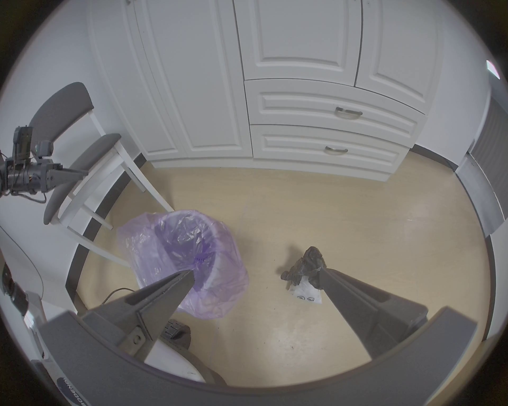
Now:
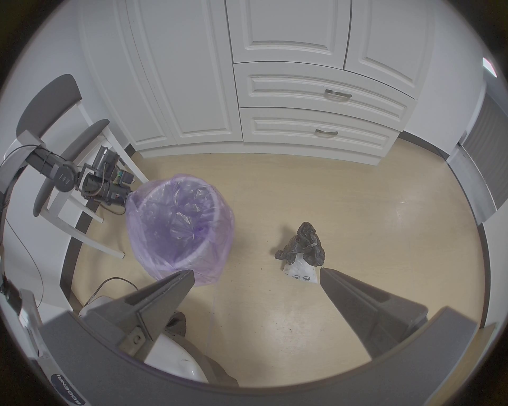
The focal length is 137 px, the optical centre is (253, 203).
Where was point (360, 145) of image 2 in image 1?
[370, 162]
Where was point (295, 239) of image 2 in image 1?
[302, 262]
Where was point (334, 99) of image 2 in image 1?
[344, 117]
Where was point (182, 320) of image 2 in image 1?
[187, 333]
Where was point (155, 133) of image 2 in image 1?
[166, 145]
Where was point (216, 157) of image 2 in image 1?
[226, 172]
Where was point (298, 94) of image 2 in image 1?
[309, 112]
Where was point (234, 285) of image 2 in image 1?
[239, 302]
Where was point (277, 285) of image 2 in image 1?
[282, 303]
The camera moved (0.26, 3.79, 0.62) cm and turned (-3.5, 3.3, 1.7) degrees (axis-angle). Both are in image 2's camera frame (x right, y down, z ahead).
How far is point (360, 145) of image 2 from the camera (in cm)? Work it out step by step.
Match in image 1: (370, 162)
Lens distortion: too large to triangulate
Depth ~ 56.0 cm
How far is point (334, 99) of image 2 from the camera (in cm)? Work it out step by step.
Match in image 1: (344, 117)
Lens distortion: too large to triangulate
Depth ~ 41.3 cm
